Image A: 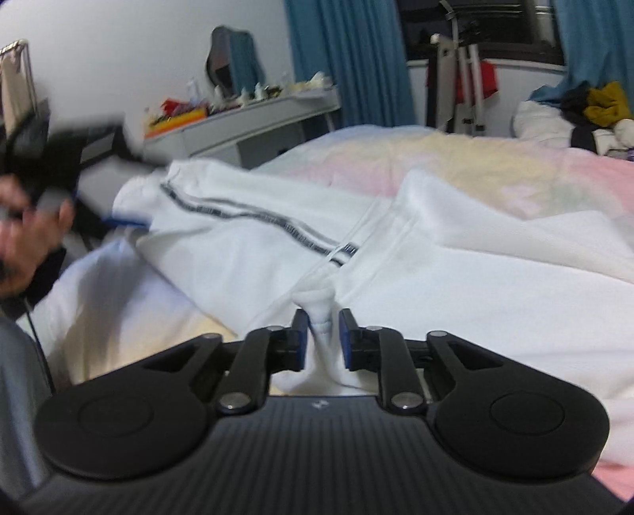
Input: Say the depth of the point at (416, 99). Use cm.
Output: 161.1
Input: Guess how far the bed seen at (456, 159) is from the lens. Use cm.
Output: 49.8
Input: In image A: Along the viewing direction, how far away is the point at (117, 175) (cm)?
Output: 122.2
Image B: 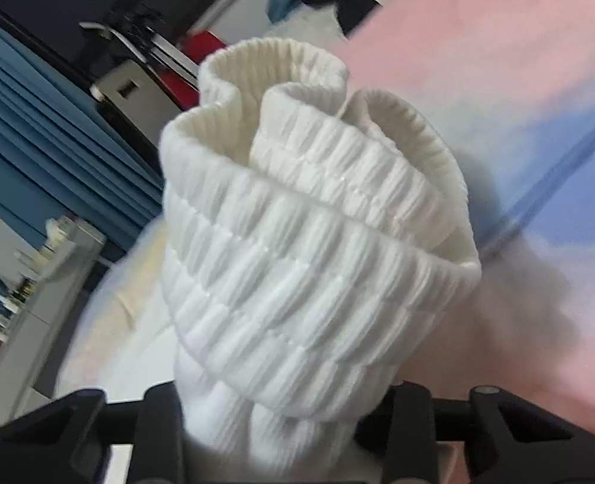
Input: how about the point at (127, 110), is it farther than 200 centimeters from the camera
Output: no
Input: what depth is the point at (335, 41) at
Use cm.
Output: 102.8
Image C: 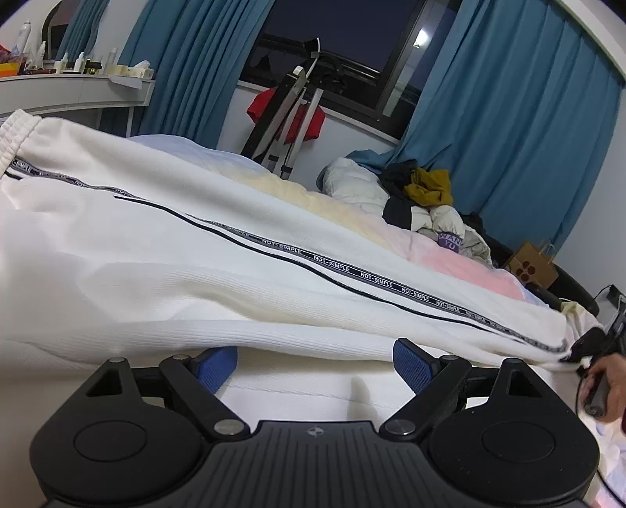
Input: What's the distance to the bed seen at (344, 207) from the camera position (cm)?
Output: 55.1
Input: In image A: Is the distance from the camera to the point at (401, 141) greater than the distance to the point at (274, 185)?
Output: yes
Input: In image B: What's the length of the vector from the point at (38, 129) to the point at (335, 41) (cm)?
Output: 139.6
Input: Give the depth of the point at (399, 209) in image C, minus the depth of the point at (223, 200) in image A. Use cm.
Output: 72.0
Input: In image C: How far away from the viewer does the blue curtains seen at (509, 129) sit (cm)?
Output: 128.1
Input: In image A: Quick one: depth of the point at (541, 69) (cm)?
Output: 99.2
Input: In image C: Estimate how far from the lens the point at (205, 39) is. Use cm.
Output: 117.6
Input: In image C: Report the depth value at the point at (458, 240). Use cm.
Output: 108.9
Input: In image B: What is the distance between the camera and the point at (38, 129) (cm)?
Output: 166.9
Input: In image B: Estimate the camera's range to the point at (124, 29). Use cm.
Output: 125.0
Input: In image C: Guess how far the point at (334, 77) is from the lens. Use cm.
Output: 101.9
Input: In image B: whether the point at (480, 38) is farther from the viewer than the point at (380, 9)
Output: no
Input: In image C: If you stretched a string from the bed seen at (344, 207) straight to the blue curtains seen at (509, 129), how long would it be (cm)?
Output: 149.2
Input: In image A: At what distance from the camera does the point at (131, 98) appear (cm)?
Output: 115.4
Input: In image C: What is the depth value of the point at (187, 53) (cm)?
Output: 121.7
